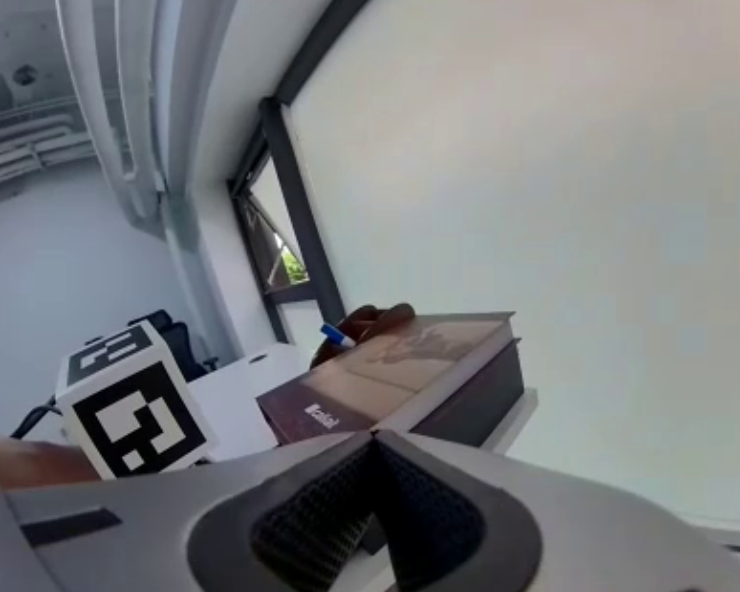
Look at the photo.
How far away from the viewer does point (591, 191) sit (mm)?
Its depth is about 457 mm.

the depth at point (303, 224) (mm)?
Close to 1195 mm.

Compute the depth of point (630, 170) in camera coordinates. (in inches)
Its depth is about 15.3 in.

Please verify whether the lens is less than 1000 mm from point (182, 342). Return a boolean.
false

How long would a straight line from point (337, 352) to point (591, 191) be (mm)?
I'd say 556 mm.

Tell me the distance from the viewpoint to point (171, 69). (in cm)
The depth is 91.5 cm.

